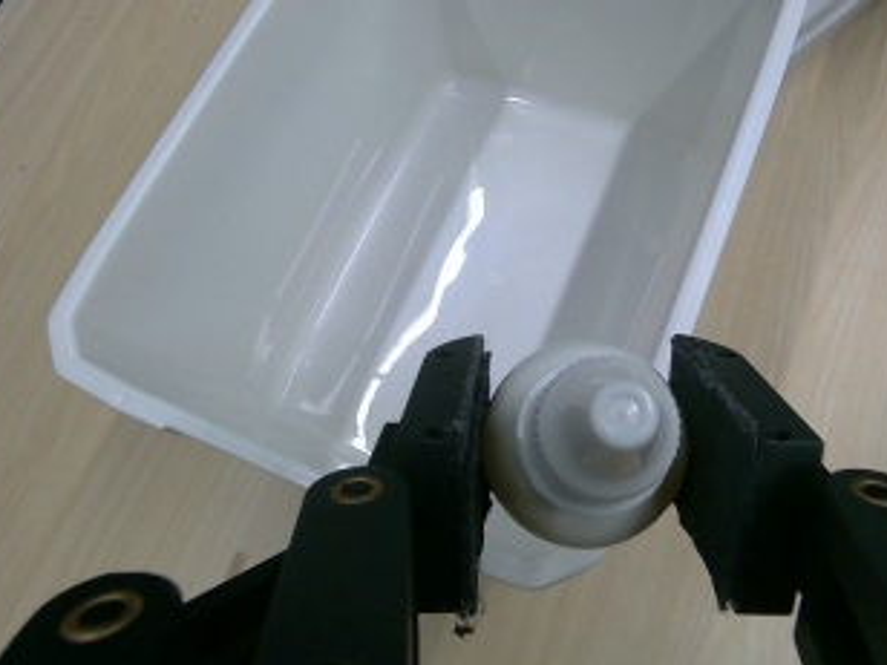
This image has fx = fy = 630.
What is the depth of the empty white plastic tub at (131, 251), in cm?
19.8
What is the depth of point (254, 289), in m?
0.275
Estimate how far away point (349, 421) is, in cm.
30.8
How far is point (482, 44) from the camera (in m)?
0.335
